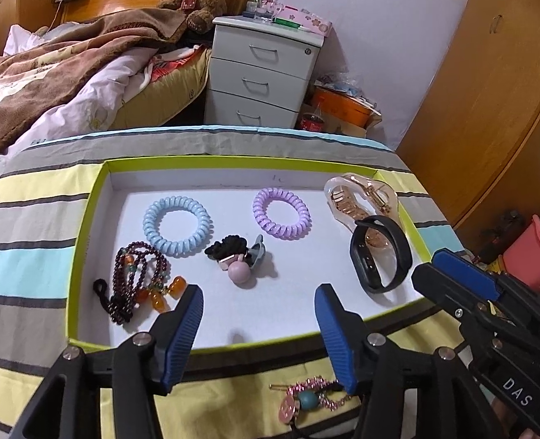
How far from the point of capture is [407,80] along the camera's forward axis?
3.452 ft

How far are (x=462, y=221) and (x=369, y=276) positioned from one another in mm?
703

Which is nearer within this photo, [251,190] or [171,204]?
[171,204]

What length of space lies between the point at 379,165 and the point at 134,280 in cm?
33.6

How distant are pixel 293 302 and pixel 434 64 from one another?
1.441m

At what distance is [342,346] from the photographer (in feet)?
0.257

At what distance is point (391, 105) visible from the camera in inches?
46.59

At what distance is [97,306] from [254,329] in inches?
4.18

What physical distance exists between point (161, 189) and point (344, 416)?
231mm

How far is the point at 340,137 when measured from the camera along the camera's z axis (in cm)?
36.2

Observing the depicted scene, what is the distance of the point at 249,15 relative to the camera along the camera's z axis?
827mm

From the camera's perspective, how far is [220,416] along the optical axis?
11.3 centimetres

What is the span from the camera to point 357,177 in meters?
0.231

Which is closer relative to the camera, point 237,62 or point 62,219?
point 62,219

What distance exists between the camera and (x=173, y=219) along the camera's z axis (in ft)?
0.631

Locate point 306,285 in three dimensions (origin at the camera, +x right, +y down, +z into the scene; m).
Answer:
(0.028, 0.049, 0.184)

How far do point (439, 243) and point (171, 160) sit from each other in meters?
0.314

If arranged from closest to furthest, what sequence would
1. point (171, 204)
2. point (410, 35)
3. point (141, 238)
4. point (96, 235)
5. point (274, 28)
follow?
1. point (96, 235)
2. point (141, 238)
3. point (171, 204)
4. point (274, 28)
5. point (410, 35)

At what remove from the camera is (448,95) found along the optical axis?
814mm

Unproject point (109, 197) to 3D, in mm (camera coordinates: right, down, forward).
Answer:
(-136, -19, 182)

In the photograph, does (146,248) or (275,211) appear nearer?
(146,248)

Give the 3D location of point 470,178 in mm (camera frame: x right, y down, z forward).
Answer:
(645, -134, 614)

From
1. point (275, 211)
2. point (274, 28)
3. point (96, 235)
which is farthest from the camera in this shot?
point (274, 28)
